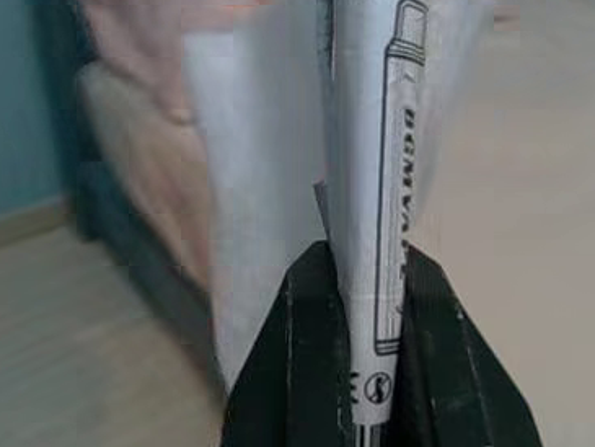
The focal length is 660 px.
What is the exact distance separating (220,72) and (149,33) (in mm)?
748

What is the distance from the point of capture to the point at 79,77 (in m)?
0.973

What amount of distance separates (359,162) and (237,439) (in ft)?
0.105

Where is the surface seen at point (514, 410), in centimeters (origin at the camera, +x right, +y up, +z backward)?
(2.3, -1.9, -7.1)

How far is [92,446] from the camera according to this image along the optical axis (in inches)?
36.55

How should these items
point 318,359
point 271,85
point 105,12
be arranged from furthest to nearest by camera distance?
point 105,12, point 271,85, point 318,359

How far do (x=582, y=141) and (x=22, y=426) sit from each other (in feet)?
2.752

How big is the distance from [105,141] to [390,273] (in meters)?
0.877

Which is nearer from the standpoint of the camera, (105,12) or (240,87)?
(240,87)

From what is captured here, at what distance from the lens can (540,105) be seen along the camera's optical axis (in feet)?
2.843

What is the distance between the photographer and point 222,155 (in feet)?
0.444

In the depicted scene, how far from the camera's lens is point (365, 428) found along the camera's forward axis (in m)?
0.078

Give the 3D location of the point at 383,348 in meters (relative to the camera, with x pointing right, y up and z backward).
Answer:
(0.010, -0.014, -0.077)

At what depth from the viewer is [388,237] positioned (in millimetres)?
75

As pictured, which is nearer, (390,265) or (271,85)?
(390,265)

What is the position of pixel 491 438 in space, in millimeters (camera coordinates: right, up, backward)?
(19, -21, -69)

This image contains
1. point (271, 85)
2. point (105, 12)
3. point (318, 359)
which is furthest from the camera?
point (105, 12)

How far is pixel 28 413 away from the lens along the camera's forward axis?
0.958m

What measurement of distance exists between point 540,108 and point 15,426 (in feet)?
2.739

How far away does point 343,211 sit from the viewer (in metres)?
0.076

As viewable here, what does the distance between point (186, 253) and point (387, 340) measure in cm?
71.4

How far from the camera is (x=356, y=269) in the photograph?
7.6 centimetres

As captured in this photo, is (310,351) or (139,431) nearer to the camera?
(310,351)
